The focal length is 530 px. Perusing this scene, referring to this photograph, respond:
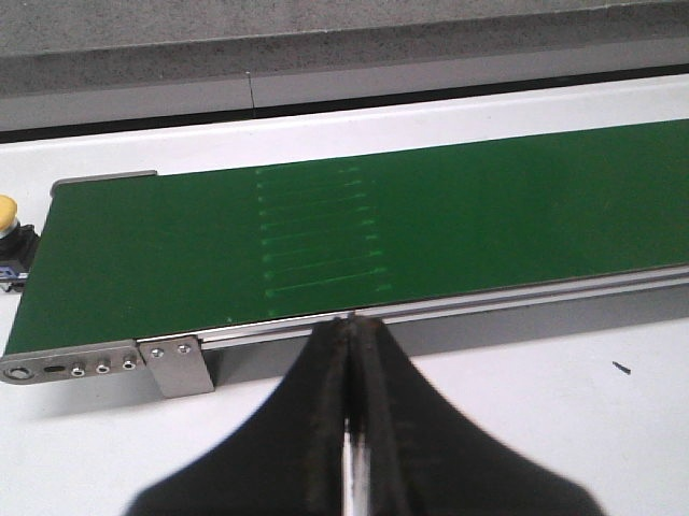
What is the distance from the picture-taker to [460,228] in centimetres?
37.3

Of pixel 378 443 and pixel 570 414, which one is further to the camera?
pixel 570 414

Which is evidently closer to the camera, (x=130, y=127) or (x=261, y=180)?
(x=261, y=180)

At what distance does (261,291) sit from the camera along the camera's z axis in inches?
13.28

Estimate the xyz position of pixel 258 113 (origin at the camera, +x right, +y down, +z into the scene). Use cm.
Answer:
(-9.6, -13.5, 59.0)

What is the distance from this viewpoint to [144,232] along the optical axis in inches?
14.69

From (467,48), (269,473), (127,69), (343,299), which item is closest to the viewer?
(269,473)

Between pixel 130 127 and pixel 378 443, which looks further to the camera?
pixel 130 127

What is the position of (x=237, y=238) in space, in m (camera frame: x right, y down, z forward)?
(-0.075, 0.003, 0.369)

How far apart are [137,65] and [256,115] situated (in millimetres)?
131

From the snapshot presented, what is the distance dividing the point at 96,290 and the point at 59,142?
0.29 meters

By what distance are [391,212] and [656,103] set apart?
40.6 cm

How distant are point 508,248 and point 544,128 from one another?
26.4 cm

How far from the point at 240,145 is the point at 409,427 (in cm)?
50.5

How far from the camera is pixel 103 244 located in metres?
0.36

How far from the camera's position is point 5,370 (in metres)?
0.31

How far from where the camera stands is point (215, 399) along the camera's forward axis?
360mm

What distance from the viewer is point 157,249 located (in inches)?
14.26

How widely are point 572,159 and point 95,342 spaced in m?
0.37

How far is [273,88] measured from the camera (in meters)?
0.57

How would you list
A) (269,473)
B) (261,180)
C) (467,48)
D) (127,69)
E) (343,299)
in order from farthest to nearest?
(467,48)
(127,69)
(261,180)
(343,299)
(269,473)

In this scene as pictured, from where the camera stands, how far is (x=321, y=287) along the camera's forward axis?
0.34 metres

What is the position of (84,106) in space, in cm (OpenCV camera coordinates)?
(-26.8, -13.1, 54.8)
